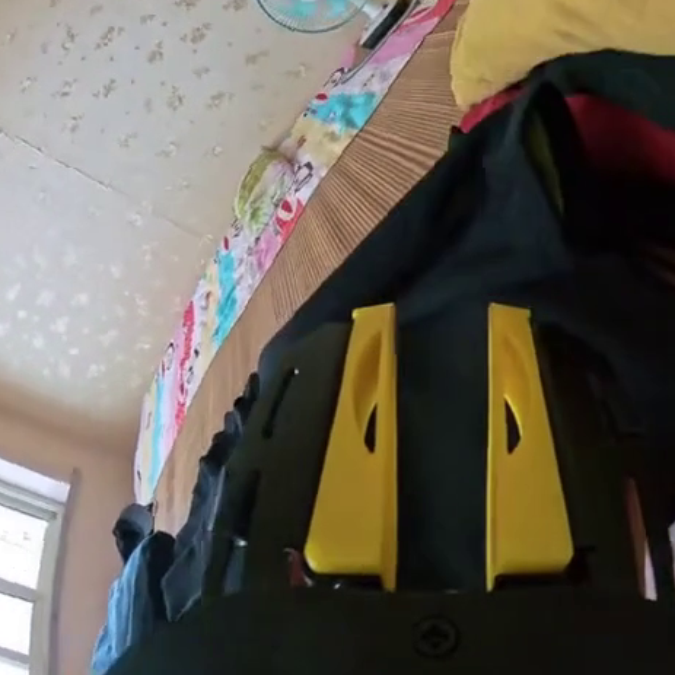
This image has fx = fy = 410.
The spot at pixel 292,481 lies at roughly 0.08m from the camera.
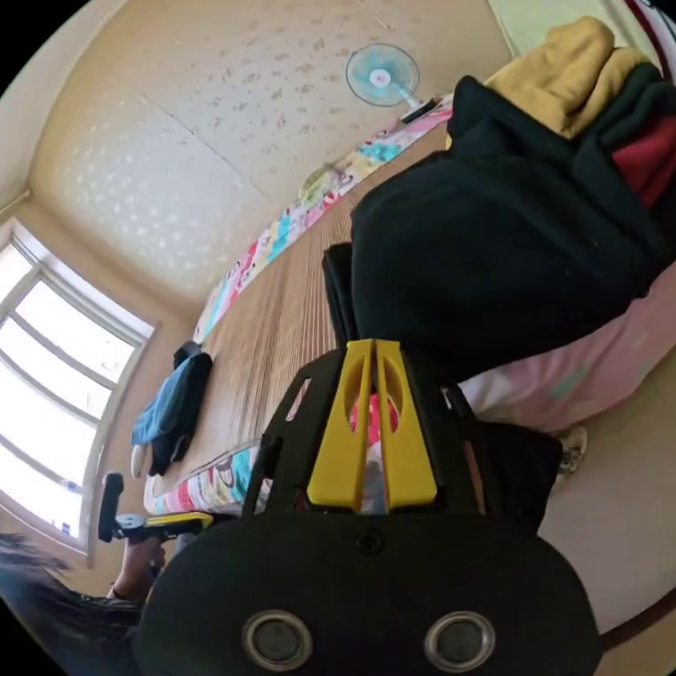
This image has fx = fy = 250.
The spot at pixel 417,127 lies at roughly 0.87m from the camera.
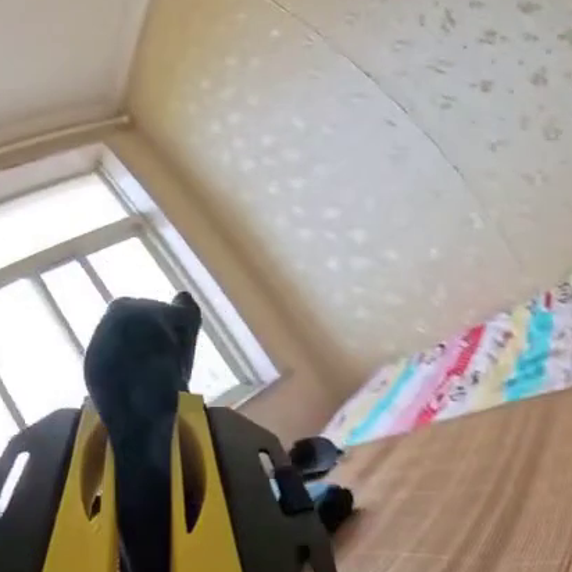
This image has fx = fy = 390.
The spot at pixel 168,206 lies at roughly 2.60m from the camera.
